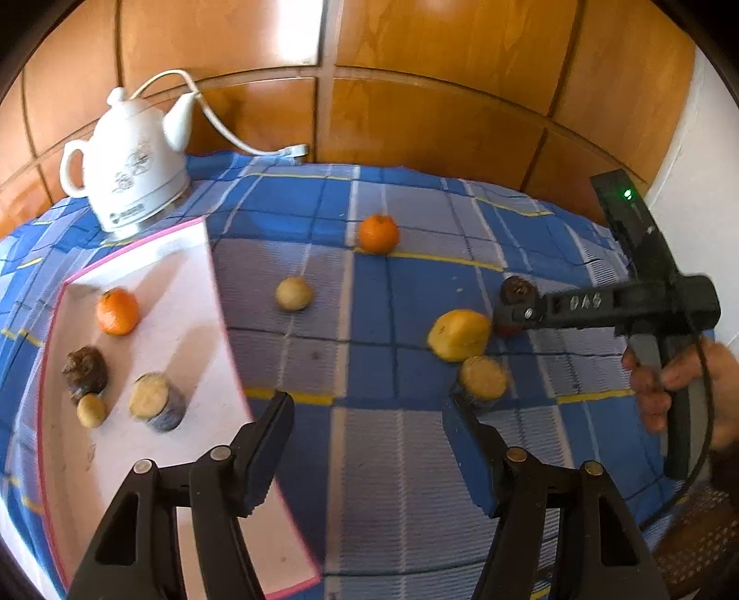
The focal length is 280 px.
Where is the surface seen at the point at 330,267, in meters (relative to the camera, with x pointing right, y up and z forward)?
(-0.034, 0.050, 0.253)

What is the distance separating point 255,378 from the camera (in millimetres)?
177

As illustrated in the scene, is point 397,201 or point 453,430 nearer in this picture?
point 453,430

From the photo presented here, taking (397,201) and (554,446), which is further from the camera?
(397,201)

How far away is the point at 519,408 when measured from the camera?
18.9 centimetres

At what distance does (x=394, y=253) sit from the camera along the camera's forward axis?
0.277 metres

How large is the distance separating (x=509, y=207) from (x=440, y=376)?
1.122 ft

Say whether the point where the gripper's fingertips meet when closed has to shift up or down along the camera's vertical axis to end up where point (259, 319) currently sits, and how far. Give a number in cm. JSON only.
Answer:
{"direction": "up", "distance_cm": 3.7}

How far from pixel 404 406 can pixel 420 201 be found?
27.6 centimetres

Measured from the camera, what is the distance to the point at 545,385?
0.666 feet

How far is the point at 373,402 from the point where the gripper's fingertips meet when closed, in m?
0.053

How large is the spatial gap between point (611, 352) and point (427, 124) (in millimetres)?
418

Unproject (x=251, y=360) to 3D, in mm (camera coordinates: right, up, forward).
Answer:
(-81, -27, 185)

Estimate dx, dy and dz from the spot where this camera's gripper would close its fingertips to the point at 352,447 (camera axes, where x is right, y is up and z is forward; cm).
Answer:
(-0.9, -4.1, 2.9)

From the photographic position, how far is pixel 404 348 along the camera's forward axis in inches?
8.30

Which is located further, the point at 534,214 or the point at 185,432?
the point at 534,214

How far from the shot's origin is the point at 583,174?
39.6 cm

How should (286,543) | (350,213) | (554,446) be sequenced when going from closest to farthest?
(286,543), (554,446), (350,213)

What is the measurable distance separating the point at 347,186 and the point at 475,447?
1.171 ft

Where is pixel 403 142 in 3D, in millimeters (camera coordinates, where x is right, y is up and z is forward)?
(59, 295, 396)

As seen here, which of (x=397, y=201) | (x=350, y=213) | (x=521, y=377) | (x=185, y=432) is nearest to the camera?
(x=185, y=432)

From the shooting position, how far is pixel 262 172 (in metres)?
0.359

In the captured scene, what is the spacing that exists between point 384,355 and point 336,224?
16.4 centimetres

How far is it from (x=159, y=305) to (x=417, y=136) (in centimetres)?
43.2

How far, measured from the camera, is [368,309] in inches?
9.01

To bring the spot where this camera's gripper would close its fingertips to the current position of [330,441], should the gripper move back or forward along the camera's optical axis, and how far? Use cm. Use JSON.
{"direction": "forward", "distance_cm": 2.9}

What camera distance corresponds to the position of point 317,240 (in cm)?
27.3
